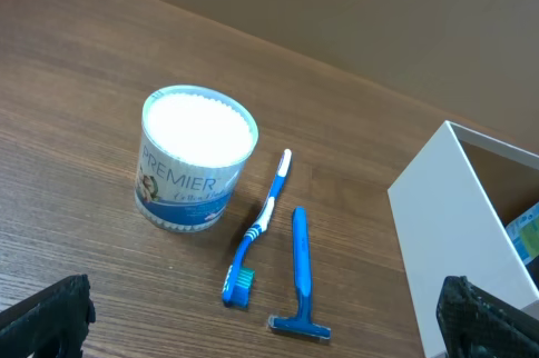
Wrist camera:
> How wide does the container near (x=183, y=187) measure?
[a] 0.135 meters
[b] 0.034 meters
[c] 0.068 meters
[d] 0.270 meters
c
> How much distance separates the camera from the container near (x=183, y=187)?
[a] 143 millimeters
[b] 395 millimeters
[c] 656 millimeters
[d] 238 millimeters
d
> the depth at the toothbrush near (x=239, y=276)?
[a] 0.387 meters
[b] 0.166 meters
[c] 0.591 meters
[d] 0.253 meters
d
